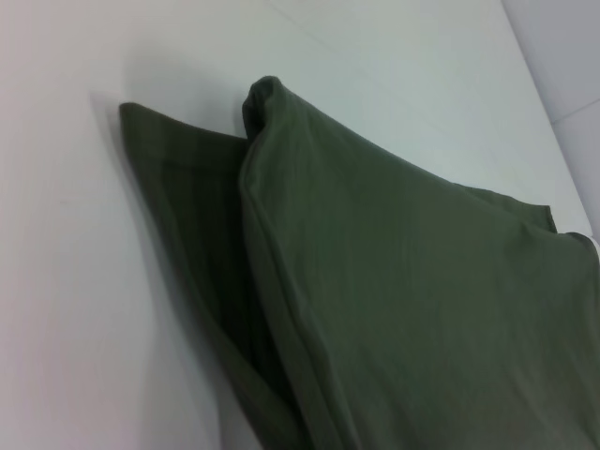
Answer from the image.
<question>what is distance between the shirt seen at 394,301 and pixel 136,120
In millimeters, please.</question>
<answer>157</answer>
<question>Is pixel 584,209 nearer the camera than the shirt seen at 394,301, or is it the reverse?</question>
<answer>shirt seen at 394,301</answer>
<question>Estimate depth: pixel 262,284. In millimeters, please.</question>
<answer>204</answer>
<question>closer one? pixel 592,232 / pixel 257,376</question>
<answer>pixel 257,376</answer>
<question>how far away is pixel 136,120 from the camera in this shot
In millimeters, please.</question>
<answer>210</answer>
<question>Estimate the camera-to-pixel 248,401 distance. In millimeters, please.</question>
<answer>200</answer>
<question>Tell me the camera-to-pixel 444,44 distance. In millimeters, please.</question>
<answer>619</answer>
